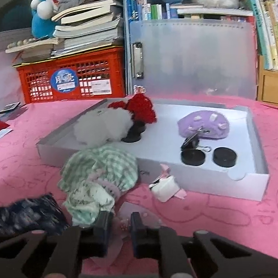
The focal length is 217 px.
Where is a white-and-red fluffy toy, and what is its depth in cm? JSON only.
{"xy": [113, 122], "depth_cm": 33.7}
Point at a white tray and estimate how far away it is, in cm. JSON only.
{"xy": [261, 153], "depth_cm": 22.2}
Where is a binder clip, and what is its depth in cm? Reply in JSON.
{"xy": [194, 143], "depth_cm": 29.1}
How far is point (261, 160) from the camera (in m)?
0.216
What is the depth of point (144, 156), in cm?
29.9
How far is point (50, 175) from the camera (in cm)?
28.9
